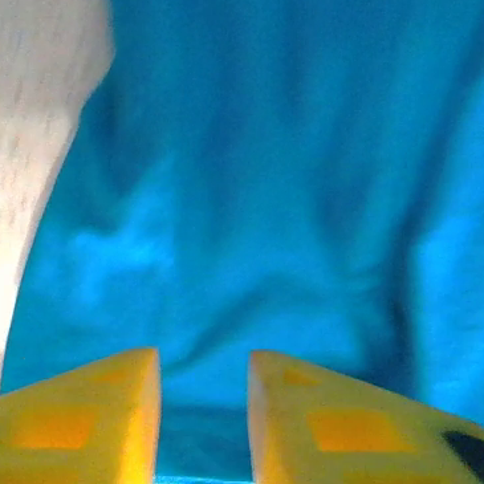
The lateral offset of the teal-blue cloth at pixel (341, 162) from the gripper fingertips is 1.7 in to the right.
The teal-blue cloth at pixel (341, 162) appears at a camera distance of 6.6 in.
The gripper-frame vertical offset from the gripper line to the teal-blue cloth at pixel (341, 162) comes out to 0.2 in up.
